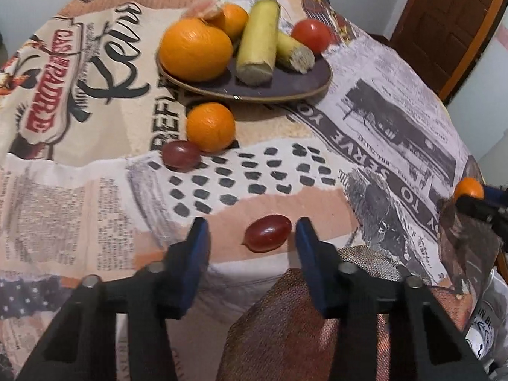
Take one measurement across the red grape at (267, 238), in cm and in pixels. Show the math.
Physical size: about 2.1 cm
Endpoints: (261, 217), (272, 251)
Apparent size = sqrt((272 - 261)^2 + (251 - 217)^2) = 36 px
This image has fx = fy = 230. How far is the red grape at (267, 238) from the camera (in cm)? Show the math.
Depth = focal length * physical size / apparent size = 230 * 2.1 / 36 = 13.4 cm
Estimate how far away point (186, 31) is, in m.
0.16
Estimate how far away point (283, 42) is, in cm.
22.7
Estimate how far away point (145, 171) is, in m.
0.15
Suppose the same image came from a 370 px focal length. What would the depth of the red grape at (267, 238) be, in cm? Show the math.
Depth = focal length * physical size / apparent size = 370 * 2.1 / 36 = 21.6 cm
